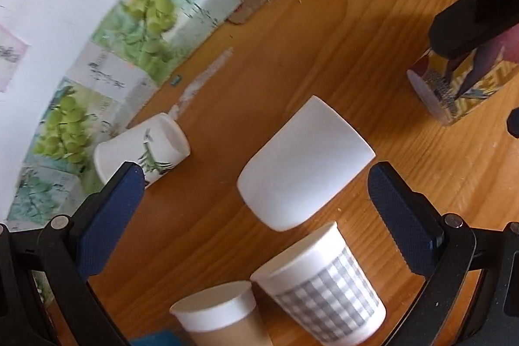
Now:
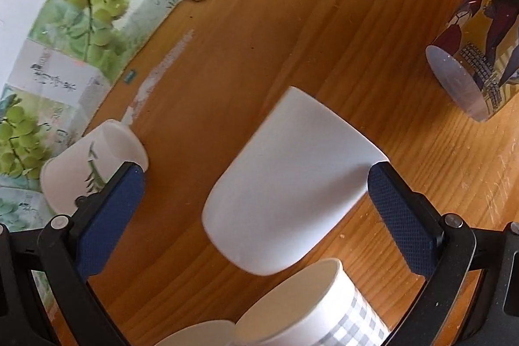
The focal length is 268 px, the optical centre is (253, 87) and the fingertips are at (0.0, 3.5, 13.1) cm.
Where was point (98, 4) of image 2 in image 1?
[152, 18]
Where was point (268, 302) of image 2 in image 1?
[277, 256]
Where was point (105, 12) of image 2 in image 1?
[157, 25]
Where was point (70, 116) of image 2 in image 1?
[115, 110]
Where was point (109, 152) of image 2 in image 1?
[162, 138]
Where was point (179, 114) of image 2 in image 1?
[219, 113]
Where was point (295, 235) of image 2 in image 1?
[304, 205]
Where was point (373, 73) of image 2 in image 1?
[369, 89]
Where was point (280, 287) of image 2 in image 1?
[288, 248]
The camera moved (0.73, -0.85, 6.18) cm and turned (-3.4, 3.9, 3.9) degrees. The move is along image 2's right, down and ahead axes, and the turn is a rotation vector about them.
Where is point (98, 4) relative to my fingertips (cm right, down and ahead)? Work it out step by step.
In image 1: (152, 18)
Lens distortion: too large to triangulate
Estimated depth ≈ 23.5 cm
Right of the camera ≈ -16.1 cm
Down from the camera ≈ -8.7 cm
From the fingertips = (right, down, depth) - fingertips = (-16.1, -8.7, 23.5) - (0.0, 3.5, 13.1) = (-16.1, -12.2, 10.4) cm
Would closing now pinch that exact spot? no
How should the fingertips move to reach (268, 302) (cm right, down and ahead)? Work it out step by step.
In image 1: (277, 256)
Lens distortion: too large to triangulate
Estimated depth ≈ 12.1 cm
Right of the camera ≈ 0.9 cm
Down from the camera ≈ 12.7 cm
From the fingertips = (right, down, depth) - fingertips = (0.9, 12.7, 12.1) - (0.0, 3.5, 13.1) = (0.9, 9.2, -1.0) cm
Would closing now pinch that exact spot? no
